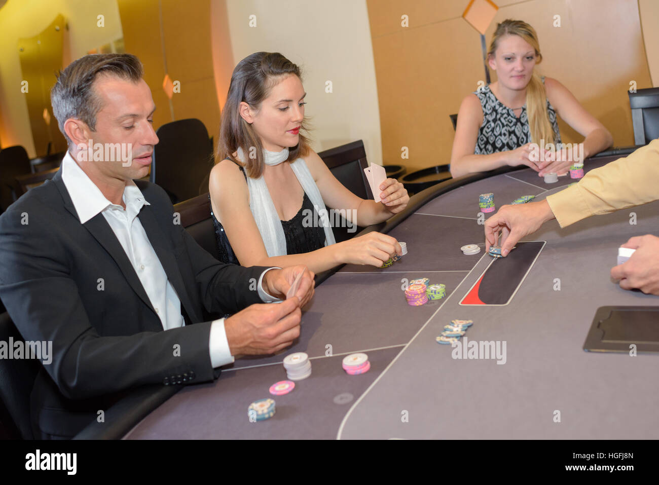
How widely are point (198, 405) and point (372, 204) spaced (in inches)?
55.2

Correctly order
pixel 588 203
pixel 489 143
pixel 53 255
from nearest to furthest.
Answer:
pixel 53 255 < pixel 588 203 < pixel 489 143

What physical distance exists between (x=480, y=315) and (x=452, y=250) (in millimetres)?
522

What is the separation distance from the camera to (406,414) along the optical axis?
938mm

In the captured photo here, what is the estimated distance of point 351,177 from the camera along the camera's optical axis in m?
2.93

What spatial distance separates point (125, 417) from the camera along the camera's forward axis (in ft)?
3.50

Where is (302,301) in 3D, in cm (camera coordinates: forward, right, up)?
(143, -7, -15)

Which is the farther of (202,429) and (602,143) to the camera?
(602,143)

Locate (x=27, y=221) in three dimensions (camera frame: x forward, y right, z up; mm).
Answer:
(1311, -689, 49)

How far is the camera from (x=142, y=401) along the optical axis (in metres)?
1.12

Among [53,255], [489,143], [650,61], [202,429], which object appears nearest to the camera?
[202,429]

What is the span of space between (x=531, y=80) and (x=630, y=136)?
1337 mm

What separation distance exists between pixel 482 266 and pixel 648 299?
452mm

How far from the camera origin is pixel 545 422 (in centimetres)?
86

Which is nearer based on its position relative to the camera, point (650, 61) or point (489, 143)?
point (489, 143)

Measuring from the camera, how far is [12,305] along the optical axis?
1249 millimetres

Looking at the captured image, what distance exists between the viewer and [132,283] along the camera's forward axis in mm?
1460

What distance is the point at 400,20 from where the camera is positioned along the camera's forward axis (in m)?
4.68

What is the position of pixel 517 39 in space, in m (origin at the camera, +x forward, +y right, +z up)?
(2.81, 0.92, 0.99)

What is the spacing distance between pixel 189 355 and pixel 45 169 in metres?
6.70

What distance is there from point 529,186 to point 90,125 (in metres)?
1.66

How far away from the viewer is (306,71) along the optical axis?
5273 millimetres
